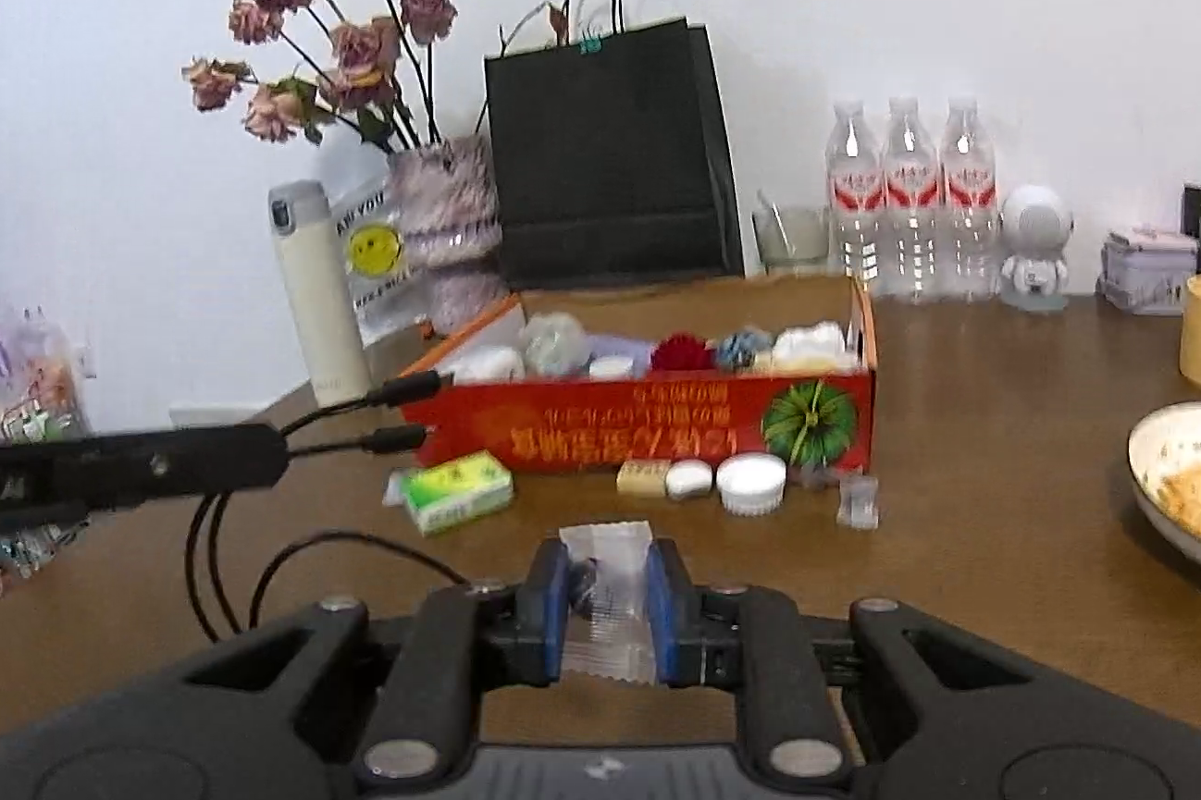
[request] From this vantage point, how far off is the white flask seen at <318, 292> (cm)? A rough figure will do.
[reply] ~62 centimetres.
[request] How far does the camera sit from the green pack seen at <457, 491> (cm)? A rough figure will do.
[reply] ~43 centimetres.
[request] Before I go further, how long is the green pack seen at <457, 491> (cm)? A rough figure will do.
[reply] ~7 centimetres.
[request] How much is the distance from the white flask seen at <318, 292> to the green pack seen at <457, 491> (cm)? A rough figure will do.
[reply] ~31 centimetres.
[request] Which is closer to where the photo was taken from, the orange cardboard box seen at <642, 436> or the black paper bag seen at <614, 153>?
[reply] The orange cardboard box.
